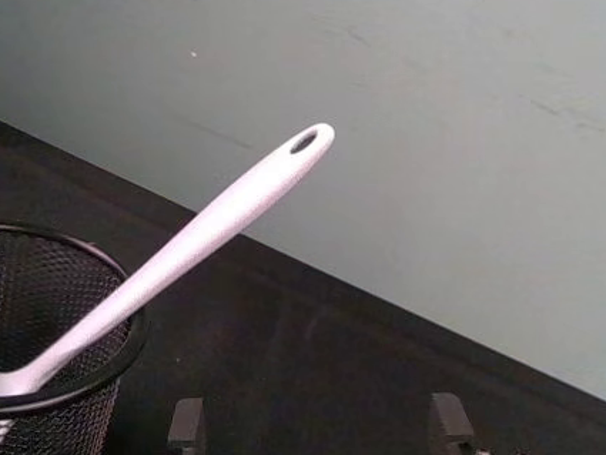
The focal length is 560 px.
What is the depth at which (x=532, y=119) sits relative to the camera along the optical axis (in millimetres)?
648

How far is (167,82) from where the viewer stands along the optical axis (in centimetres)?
74.7

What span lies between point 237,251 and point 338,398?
0.136 meters

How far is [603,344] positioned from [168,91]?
65.7cm

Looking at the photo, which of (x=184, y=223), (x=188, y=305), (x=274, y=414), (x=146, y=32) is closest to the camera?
(x=274, y=414)

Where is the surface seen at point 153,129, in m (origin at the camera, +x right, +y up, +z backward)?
(-0.212, 0.139, -0.781)

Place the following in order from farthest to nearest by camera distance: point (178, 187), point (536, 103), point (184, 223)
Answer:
point (178, 187) → point (536, 103) → point (184, 223)

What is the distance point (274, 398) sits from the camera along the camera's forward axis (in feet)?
1.065

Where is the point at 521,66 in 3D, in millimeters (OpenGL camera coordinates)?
(243, 180, -629)

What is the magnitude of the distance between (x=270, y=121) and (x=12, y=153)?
0.365m

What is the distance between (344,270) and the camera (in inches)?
31.08

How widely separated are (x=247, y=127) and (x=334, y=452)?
51.2 cm

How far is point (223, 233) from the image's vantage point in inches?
7.33

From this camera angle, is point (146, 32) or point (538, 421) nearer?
point (538, 421)

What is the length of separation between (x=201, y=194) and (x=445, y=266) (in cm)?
35.1

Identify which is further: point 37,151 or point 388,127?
point 388,127

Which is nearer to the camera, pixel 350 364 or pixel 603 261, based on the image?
pixel 350 364

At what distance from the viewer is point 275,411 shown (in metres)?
0.318

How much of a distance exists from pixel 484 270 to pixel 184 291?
48.1cm

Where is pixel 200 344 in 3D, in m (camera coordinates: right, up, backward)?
(-0.062, -0.070, -0.338)

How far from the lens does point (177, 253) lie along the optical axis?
18.8cm

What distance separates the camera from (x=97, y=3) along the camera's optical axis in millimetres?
730

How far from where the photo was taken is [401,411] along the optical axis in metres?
0.349
